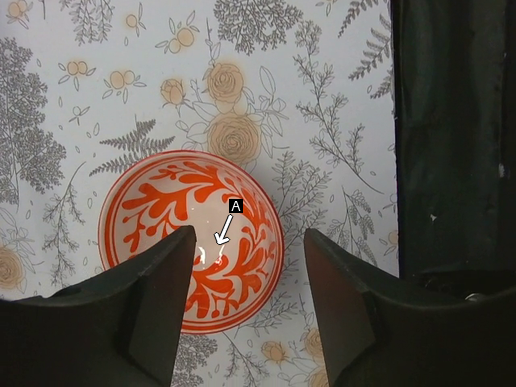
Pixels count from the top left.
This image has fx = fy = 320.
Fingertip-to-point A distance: 8.6 centimeters.
